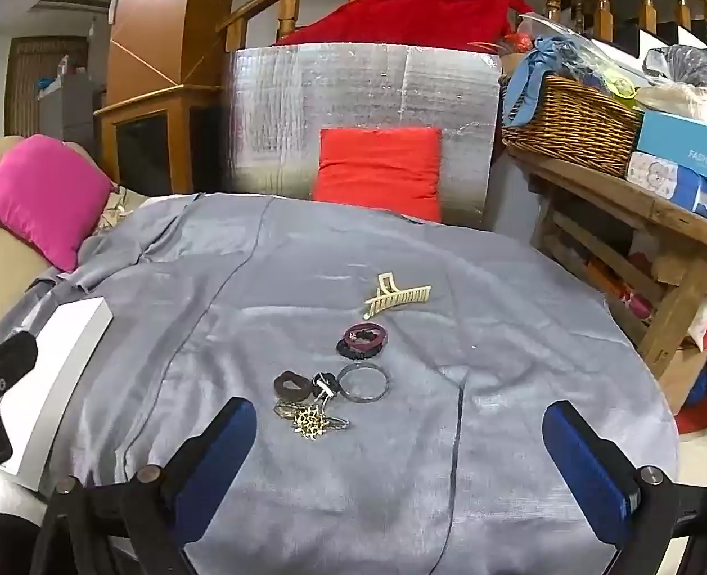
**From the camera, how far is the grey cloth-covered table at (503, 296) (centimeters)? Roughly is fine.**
60 cm

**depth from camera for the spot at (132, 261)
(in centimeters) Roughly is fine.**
75 cm

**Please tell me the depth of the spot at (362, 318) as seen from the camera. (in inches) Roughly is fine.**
21 in

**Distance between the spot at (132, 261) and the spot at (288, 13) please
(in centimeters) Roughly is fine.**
104 cm

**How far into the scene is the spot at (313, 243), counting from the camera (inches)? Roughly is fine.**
33 in

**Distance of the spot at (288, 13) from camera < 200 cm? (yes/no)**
yes

